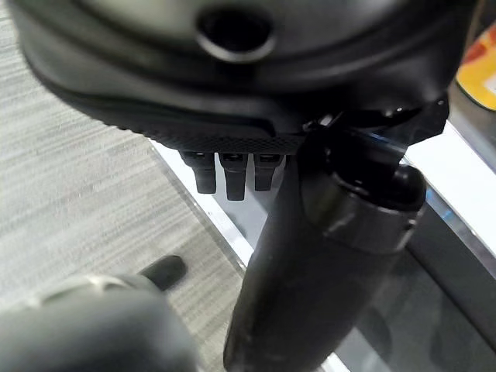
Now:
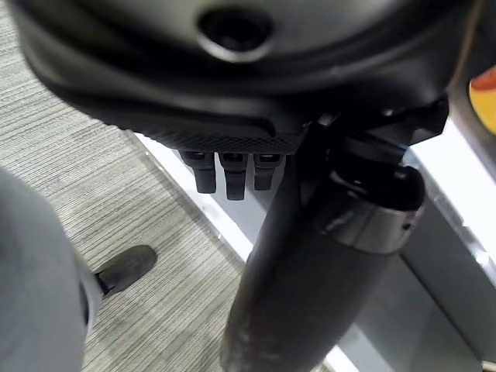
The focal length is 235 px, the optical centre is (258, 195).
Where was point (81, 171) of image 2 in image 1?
[111, 181]
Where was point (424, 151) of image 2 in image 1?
hidden
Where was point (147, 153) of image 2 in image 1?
[166, 164]
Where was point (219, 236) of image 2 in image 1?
[231, 248]
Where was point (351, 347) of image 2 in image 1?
out of view
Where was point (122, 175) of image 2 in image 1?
[145, 186]
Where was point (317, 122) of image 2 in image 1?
on the gripper
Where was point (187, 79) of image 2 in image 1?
on the gripper
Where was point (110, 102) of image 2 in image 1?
on the gripper
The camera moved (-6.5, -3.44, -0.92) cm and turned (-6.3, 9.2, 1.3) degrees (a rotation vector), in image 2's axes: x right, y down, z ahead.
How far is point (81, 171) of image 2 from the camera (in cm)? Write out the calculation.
In image 1: (111, 181)
Lens distortion: small
Corrected for the turn = (111, 181) rotated by (6.3, -9.2, -1.3) degrees = (49, 156)
Parallax in x = 49 - 81 = -32 px
Pixels from centre = 49 - 258 = -209 px
Depth = (focal length · move right - pixels from centre · move ahead) / parallax = (235 · (-6.5) - (-209) · (-0.92)) / (-32) = (-1527.5 - 192.28) / (-32) = -1719.78 / (-32) = 53.7 cm
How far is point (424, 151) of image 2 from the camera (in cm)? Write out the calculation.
In image 1: hidden, so can't triangulate
Depth ≈ 18.7 cm
